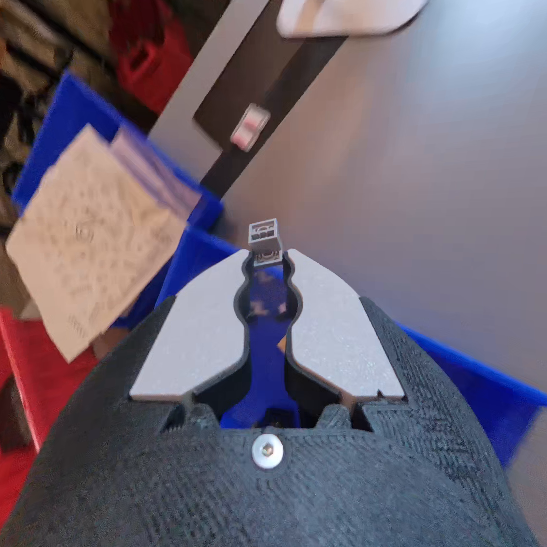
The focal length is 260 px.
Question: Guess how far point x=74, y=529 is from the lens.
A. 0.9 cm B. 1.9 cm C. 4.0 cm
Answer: C

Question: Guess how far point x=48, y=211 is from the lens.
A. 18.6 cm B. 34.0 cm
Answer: B

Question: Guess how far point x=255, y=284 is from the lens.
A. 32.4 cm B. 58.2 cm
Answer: A

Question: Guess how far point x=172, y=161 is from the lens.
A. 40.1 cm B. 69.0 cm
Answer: A

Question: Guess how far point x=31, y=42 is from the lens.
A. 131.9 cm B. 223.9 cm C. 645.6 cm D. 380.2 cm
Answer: B

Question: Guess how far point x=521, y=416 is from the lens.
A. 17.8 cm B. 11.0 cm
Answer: A

